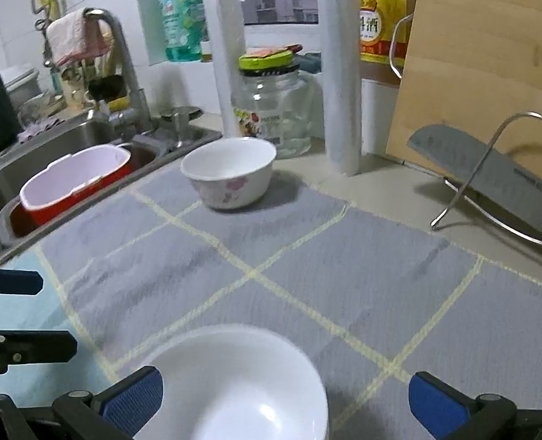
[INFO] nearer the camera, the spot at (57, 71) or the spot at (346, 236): The spot at (346, 236)
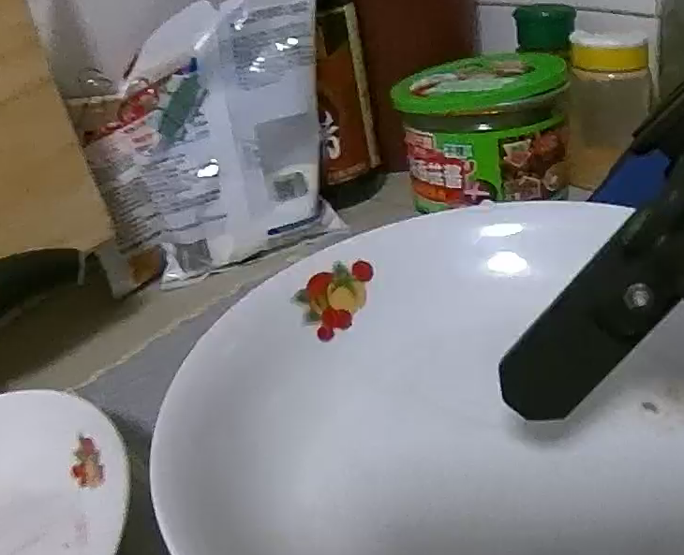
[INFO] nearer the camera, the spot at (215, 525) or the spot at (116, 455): The spot at (215, 525)
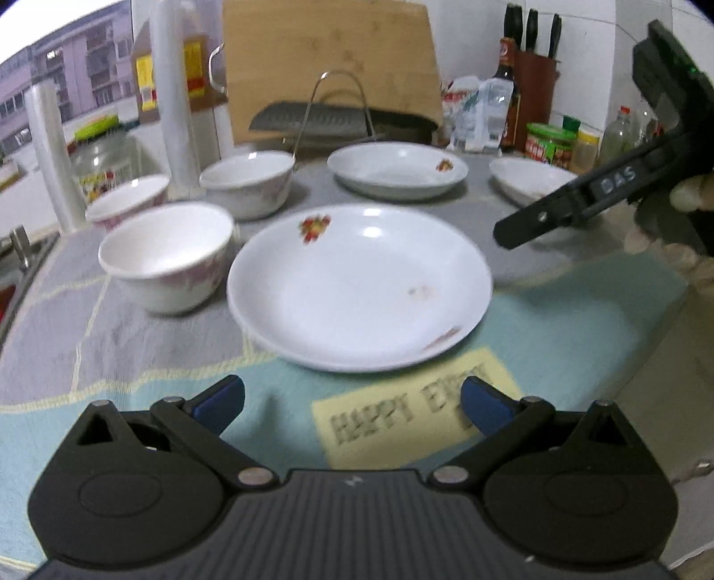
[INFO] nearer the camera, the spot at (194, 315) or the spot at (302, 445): The spot at (302, 445)
